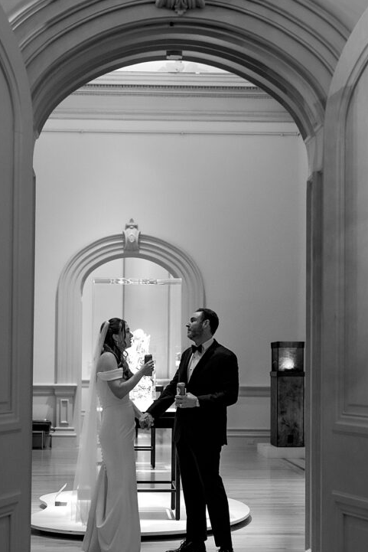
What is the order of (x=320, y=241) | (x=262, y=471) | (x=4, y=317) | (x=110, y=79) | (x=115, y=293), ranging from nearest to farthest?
(x=4, y=317) < (x=320, y=241) < (x=262, y=471) < (x=110, y=79) < (x=115, y=293)

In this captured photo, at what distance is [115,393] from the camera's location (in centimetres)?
615

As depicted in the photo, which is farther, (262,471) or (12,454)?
(262,471)

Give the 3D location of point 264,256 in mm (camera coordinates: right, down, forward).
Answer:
(1299, -309, 13902)

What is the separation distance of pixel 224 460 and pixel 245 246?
11.9 ft

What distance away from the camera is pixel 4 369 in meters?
4.25

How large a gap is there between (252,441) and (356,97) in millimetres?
9722

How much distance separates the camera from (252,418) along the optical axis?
13.7 metres

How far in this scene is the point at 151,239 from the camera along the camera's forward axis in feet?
45.1

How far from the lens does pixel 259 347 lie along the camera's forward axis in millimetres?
13823

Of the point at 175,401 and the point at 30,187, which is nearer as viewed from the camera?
the point at 30,187

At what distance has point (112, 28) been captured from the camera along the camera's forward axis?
4927 mm

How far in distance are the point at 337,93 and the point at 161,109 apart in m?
9.61

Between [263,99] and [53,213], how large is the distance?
3866 mm

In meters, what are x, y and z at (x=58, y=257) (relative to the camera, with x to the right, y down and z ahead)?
(-2.01, -0.29, 13.76)

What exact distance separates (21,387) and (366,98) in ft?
7.52

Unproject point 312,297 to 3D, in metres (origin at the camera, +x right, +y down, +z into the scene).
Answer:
(0.75, 0.13, 5.04)

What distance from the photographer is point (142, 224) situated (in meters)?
13.8

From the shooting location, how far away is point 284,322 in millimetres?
13874

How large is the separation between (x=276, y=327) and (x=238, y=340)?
0.66 meters

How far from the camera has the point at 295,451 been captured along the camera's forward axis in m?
12.3

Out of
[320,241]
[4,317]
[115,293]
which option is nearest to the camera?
[4,317]

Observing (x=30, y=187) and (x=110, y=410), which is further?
(x=110, y=410)
